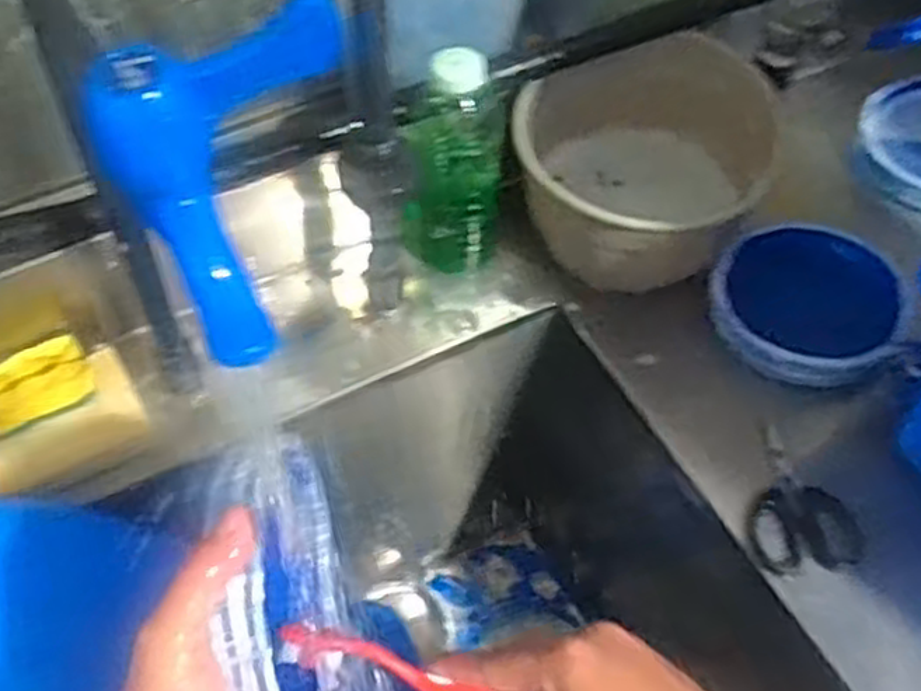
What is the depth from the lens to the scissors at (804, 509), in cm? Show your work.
Edge pixels: (765, 438), (863, 547)
True span across the line of sight ≈ 8.8 cm
Span in pixels = √((863 - 765)² + (547 - 438)²) = 147 px
Focal length ≈ 970 px
Distance from the camera = focal length · true span / span in pixels = 970 · 8.8 / 147 = 58.1 cm
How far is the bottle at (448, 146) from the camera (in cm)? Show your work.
Edge pixels: (457, 46), (452, 273)
True span across the line of sight ≈ 15.2 cm
Span in pixels = √((457 - 452)² + (273 - 46)²) = 227 px
Distance from the camera = focal length · true span / span in pixels = 970 · 15.2 / 227 = 65.0 cm
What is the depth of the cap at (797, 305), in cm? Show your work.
Edge pixels: (708, 302), (910, 302)
True span across the line of sight ≈ 13.3 cm
Span in pixels = 910 - 708 = 202 px
Distance from the camera = focal length · true span / span in pixels = 970 · 13.3 / 202 = 63.9 cm
